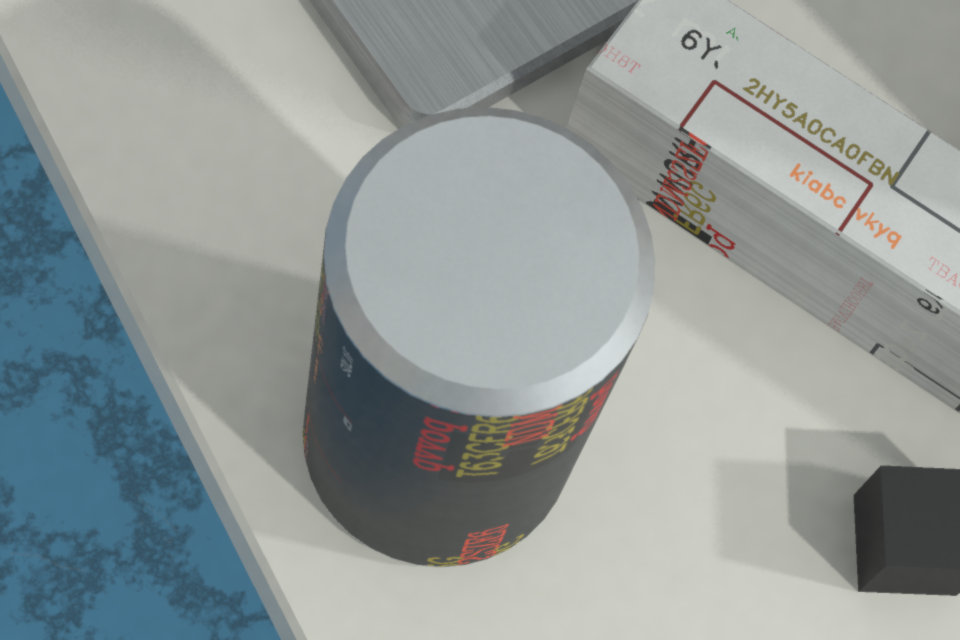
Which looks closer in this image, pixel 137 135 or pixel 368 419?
pixel 368 419

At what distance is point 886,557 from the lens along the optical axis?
0.528m

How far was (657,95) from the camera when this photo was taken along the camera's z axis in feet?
1.780

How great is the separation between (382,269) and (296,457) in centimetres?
12.3

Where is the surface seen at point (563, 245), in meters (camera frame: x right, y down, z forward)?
(0.016, -0.015, 0.442)

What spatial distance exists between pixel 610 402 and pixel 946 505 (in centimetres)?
8.6

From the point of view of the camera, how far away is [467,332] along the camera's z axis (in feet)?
1.420

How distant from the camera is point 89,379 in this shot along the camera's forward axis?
1219 millimetres

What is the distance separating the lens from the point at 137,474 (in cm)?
120.2

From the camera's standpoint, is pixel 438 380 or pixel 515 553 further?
pixel 515 553

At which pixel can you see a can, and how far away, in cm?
[469,330], 43.3 cm

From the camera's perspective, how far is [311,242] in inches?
22.37

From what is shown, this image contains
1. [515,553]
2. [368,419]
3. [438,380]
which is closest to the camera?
[438,380]

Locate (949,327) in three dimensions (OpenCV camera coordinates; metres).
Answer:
(0.113, 0.002, 0.539)

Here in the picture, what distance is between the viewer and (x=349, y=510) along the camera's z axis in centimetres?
52.2

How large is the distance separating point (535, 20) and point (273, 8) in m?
0.069

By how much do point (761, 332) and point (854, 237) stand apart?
0.048m

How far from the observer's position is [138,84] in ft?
1.899
